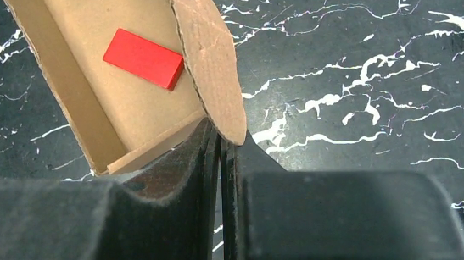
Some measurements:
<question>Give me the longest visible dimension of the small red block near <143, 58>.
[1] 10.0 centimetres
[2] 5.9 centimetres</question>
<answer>[2] 5.9 centimetres</answer>
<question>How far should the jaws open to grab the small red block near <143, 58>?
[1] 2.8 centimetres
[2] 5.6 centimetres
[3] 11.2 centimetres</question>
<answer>[1] 2.8 centimetres</answer>
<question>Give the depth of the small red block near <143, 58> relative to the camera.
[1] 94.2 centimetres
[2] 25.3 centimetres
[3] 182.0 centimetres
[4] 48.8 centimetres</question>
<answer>[2] 25.3 centimetres</answer>
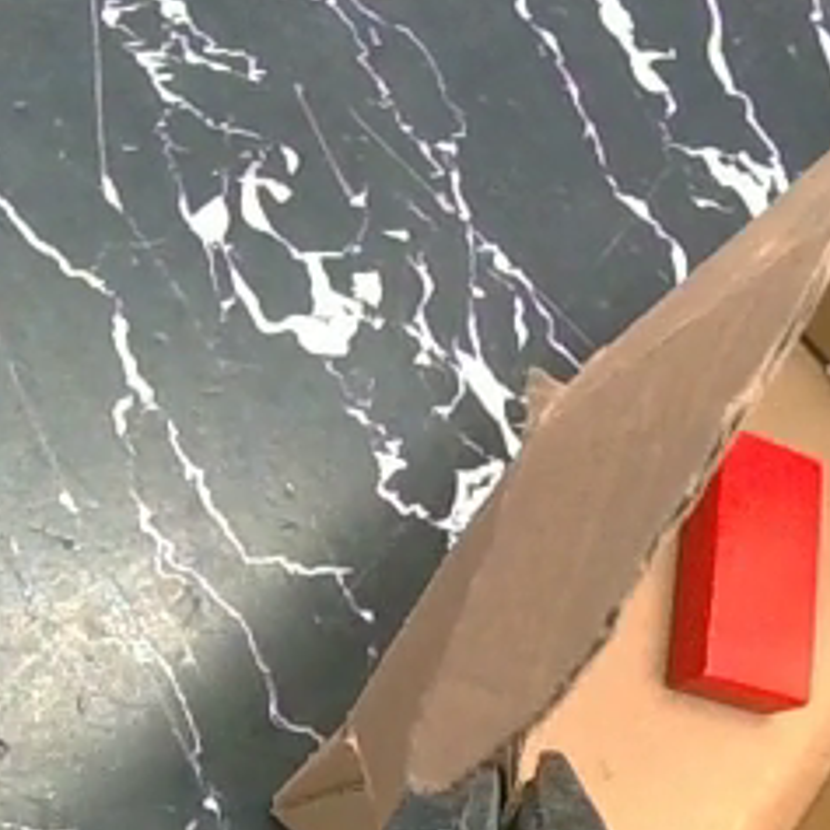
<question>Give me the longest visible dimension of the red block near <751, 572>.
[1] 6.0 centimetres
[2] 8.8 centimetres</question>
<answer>[1] 6.0 centimetres</answer>
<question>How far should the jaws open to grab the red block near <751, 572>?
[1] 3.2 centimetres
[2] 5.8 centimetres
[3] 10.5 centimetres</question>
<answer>[1] 3.2 centimetres</answer>
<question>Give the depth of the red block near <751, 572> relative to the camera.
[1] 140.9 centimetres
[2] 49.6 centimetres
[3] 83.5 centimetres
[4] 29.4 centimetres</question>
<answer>[4] 29.4 centimetres</answer>
